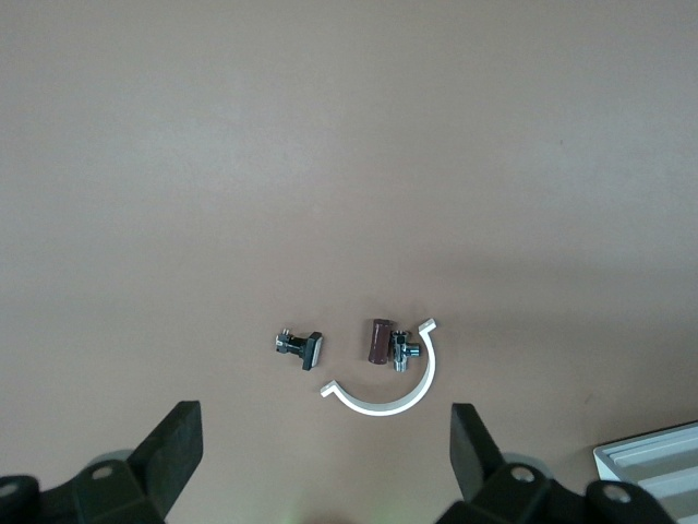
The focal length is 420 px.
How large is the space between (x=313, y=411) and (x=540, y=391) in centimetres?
34.7

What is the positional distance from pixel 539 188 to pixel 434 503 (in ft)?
1.680

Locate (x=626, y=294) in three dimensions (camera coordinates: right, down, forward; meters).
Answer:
(0.399, 0.040, 0.611)

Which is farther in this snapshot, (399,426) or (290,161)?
(399,426)

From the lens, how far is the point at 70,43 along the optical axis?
0.576 meters

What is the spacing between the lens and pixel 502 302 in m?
0.617

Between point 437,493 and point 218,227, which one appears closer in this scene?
point 218,227

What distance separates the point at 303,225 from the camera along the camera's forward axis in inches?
23.89

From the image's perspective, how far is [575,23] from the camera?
555mm

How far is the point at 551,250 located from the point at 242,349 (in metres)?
0.476

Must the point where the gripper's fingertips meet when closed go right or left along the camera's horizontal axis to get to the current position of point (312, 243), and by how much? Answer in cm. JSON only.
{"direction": "left", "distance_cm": 4.7}

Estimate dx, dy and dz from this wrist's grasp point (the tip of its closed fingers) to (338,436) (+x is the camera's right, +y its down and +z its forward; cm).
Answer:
(-1.1, 20.1, 49.2)

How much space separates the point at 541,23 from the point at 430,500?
28.21 inches

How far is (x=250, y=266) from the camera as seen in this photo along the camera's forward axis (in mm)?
618

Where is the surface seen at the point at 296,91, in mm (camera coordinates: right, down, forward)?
(-77, -241, 578)

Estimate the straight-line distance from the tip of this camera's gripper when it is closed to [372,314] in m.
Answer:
0.462

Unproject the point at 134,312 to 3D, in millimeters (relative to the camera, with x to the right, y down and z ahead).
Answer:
(-328, 69, 634)

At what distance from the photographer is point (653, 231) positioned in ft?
1.955

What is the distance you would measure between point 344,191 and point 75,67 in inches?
16.11

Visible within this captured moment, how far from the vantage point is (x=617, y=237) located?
0.598 m

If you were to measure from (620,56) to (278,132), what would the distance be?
0.471m

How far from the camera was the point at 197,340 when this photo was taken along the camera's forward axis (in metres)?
0.638

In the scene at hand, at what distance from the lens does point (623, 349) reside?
2.047 feet

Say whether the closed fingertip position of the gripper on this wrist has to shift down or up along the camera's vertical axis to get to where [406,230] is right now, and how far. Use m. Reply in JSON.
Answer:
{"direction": "up", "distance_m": 0.113}

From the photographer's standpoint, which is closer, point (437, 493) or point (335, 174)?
point (335, 174)
